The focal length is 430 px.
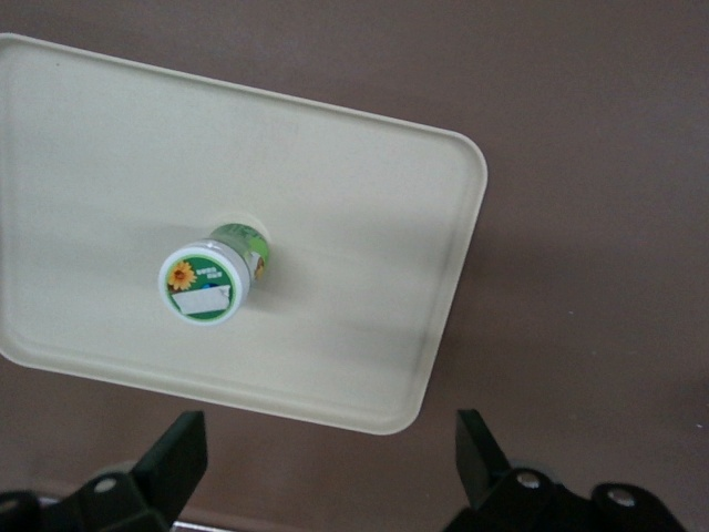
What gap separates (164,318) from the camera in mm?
368

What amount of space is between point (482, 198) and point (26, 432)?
18.59 inches

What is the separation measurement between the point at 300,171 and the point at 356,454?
0.886 feet

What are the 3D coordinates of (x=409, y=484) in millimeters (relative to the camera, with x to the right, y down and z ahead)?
(49, 215, 418)

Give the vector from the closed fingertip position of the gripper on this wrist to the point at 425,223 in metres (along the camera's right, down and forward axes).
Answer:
(0.062, -0.088, 0.184)

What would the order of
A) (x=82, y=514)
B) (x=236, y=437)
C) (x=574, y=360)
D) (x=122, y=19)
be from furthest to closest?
(x=236, y=437) > (x=574, y=360) > (x=122, y=19) > (x=82, y=514)

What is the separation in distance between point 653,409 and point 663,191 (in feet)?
0.661

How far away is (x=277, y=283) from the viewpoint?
0.356 m

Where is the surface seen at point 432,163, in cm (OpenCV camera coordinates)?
(5.6, -7.9, 32.5)

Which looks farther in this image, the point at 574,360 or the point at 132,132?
the point at 574,360

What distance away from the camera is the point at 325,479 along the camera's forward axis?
41.8cm

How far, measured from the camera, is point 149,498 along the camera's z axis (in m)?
0.104

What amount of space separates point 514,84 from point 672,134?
0.127 meters

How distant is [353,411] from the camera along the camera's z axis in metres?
0.391

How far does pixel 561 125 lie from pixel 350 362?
255 millimetres

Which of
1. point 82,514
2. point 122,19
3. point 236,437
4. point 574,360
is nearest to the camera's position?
point 82,514

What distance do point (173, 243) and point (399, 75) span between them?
221 millimetres

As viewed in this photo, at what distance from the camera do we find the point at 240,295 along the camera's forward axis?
10.68 inches

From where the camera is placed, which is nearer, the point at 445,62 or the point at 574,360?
the point at 445,62

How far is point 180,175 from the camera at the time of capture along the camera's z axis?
0.332 metres

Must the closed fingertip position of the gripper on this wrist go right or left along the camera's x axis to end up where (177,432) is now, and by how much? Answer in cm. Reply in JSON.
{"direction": "left", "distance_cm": 4.2}

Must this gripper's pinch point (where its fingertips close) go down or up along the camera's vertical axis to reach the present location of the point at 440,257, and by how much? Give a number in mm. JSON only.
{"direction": "up", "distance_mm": 61}

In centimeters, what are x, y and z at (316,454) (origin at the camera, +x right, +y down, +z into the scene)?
(-4.2, 18.1, 40.9)

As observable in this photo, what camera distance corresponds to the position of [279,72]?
310 mm

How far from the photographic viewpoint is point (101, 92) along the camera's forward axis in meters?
0.315

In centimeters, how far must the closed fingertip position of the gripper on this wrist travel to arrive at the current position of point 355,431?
26.6

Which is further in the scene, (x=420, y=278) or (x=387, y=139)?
(x=420, y=278)
